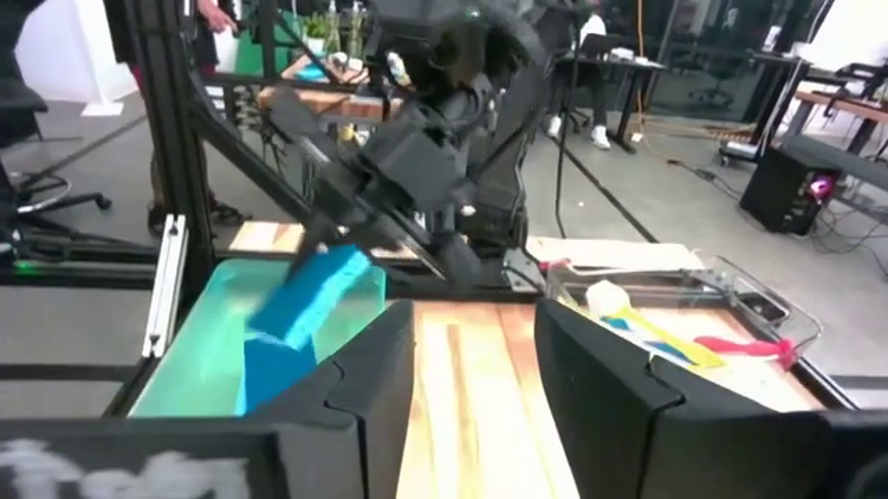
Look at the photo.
**Question:** If you want to line up with the sponge at x=317, y=305, is it a left or a right move?
**Answer:** left

**Question:** how far till the fingertips are even with the sponge at x=317, y=305
Measure in inches. Digits only.
**Answer:** 6.2

